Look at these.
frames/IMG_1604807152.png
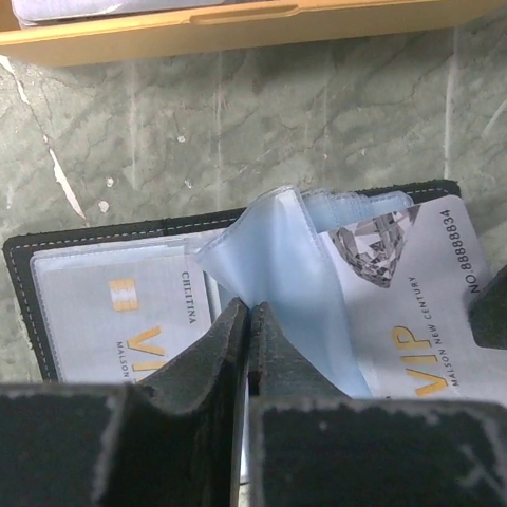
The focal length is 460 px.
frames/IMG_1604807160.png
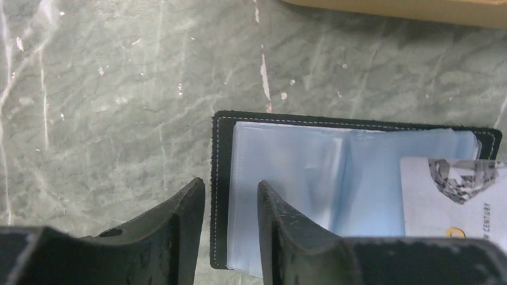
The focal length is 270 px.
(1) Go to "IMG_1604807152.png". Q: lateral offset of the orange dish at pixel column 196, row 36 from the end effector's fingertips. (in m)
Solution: left by 0.014 m
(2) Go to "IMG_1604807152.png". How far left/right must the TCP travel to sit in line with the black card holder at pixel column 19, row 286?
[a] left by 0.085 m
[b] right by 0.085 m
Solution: [a] left by 0.085 m
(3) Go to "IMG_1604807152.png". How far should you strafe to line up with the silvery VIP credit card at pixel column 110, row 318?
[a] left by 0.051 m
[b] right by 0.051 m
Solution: [a] left by 0.051 m
